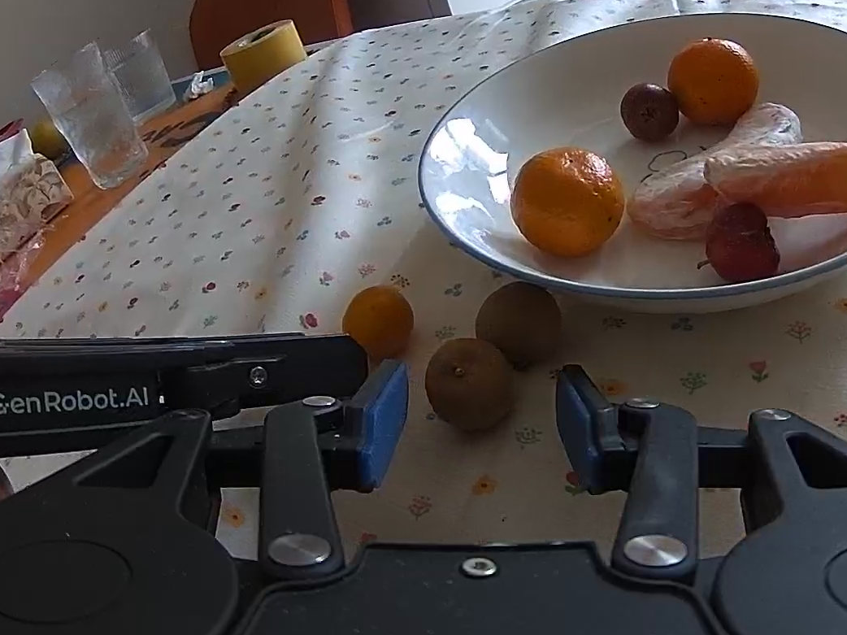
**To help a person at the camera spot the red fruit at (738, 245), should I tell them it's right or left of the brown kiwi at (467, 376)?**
right

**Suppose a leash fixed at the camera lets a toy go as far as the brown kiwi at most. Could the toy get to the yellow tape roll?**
no

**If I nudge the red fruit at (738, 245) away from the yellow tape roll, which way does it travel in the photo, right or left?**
right

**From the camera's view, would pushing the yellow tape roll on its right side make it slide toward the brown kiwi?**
no

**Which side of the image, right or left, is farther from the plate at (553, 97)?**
left

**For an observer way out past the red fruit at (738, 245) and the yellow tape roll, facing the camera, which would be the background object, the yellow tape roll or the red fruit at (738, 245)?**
the red fruit

